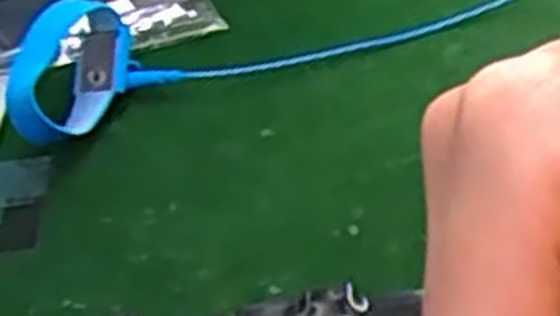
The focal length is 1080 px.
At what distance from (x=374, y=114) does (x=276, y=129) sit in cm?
4.1

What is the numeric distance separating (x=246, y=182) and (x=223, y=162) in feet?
0.048

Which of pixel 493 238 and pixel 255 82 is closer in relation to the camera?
pixel 493 238

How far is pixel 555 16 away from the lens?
1.562 feet

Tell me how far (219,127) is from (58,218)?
75 mm

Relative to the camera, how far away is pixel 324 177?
42.8 cm

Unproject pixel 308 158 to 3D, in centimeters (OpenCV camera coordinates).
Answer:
(1.2, 0.0, 43.9)

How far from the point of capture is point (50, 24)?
44.7 cm

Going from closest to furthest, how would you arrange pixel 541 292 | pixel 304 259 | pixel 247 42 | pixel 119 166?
pixel 541 292
pixel 304 259
pixel 119 166
pixel 247 42

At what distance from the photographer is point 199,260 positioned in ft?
1.335

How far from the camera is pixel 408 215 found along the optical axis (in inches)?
16.02

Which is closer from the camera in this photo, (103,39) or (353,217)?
(353,217)

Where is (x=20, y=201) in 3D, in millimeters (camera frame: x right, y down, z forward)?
(-103, 17, 442)

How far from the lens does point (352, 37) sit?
0.494 meters

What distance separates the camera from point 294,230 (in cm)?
40.8

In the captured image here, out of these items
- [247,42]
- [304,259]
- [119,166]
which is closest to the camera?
[304,259]

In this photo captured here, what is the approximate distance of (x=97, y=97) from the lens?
47.0 cm

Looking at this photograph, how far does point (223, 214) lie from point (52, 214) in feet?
0.224

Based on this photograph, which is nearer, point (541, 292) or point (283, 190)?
point (541, 292)

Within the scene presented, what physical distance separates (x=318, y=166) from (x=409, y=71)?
0.065 m

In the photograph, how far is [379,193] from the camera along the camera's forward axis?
41.8cm

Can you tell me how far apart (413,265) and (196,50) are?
0.167m

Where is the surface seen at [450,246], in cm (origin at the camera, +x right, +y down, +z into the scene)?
(2.6, 1.4, 16.7)
